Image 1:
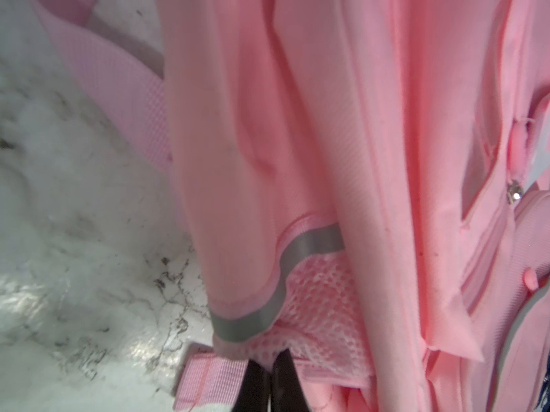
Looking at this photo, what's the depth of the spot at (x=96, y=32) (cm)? about 8 cm
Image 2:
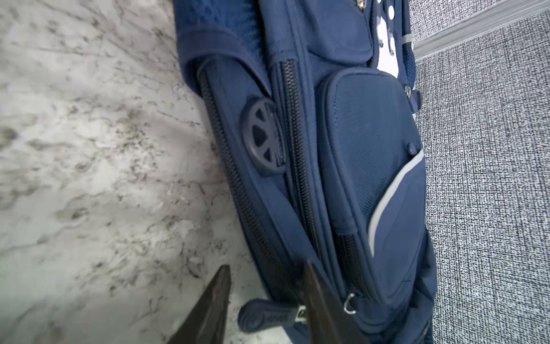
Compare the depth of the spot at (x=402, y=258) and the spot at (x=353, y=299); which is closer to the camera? the spot at (x=353, y=299)
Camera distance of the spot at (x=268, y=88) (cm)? about 9 cm
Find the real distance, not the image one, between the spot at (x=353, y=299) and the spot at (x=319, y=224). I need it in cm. about 5 cm
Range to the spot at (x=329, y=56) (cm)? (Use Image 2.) about 13 cm
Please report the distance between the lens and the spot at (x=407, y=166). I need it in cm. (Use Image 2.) about 19 cm
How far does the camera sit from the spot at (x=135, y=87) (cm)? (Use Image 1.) about 8 cm
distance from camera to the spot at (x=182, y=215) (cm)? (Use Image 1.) about 10 cm
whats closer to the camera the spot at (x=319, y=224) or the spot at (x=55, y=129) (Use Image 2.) the spot at (x=55, y=129)
